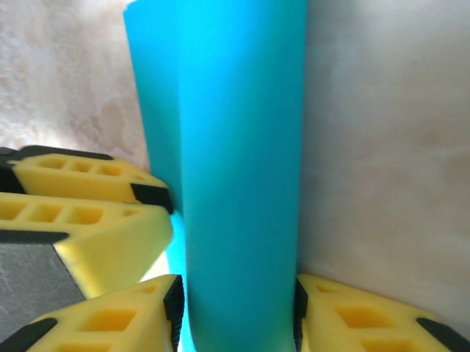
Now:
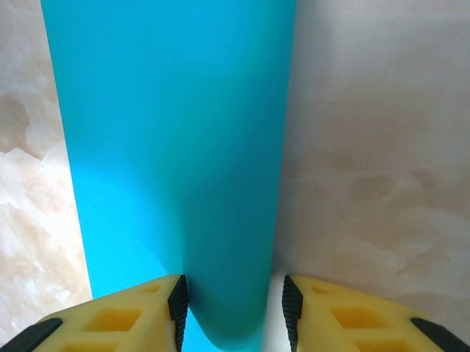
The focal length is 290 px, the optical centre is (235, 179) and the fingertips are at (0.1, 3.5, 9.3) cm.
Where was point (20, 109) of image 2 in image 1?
[118, 113]
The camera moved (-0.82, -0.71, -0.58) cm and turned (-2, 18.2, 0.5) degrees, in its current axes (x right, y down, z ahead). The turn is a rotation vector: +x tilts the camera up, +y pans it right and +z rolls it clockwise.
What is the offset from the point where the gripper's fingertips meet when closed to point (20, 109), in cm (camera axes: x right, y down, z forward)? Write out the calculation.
In image 1: (118, 113)
Lens distortion: small
Corrected for the turn = (118, 113) rotated by (2, -18.2, -0.5) degrees = (-13, 88)
Shift in x = -13 - 20 = -33 px
Pixels from centre = -13 - 235 = -248 px
Depth = (focal length × move right - pixels from centre × move ahead) / shift = (290 × (-0.82) - (-248) × (-0.58)) / (-33) = (-237.8 - 143.84) / (-33) = -381.64 / (-33) = 11.6 cm
Right of the camera = (x - centre x) × depth / focal length = (20 - 235) × 11.6 / 290 = -8.6 cm
Down from the camera = (y - centre y) × depth / focal length = (109 - 179) × 11.6 / 290 = -2.8 cm
From the fingertips = (right, down, depth) - fingertips = (-8.6, -2.8, 11.6) - (0.1, 3.5, 9.3) = (-8.7, -6.3, 2.3) cm
Between the fingers? no
